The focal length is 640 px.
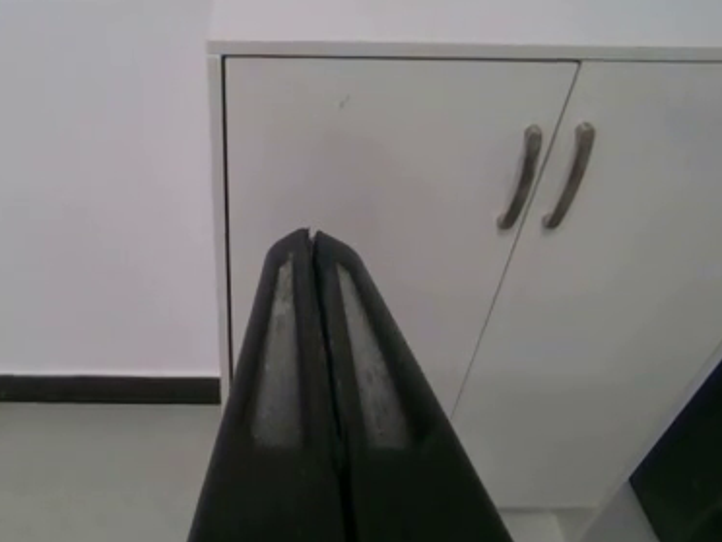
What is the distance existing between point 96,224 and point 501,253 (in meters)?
0.570

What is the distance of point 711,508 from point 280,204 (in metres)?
0.822

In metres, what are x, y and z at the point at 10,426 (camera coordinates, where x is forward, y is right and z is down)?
(1.058, -0.632, 0.281)

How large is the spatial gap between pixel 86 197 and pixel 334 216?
0.462m

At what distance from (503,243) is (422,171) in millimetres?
121

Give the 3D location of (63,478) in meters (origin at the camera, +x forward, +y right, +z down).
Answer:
(1.012, -0.508, 0.355)

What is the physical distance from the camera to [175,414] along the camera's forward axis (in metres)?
1.131

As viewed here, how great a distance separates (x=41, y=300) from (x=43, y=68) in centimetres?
39.6

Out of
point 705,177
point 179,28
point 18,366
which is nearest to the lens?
point 705,177

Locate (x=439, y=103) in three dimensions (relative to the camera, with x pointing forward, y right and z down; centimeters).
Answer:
(49.3, 5.6, -12.5)

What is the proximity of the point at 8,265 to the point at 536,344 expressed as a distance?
29.34 inches

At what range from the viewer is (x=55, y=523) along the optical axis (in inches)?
37.82

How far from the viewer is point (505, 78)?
19.30 inches

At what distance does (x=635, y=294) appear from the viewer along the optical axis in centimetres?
67.1

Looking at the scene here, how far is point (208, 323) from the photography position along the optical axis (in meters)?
1.022

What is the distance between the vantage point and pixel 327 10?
1.590 feet

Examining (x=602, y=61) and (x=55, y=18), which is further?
(x=55, y=18)

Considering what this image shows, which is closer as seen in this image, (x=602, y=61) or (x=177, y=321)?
(x=602, y=61)

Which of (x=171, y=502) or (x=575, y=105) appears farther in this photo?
(x=171, y=502)

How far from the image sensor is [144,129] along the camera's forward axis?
2.578 ft

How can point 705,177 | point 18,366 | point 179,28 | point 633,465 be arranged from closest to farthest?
point 705,177 → point 179,28 → point 633,465 → point 18,366

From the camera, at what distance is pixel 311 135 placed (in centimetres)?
48.9

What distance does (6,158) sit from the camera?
78.1 centimetres
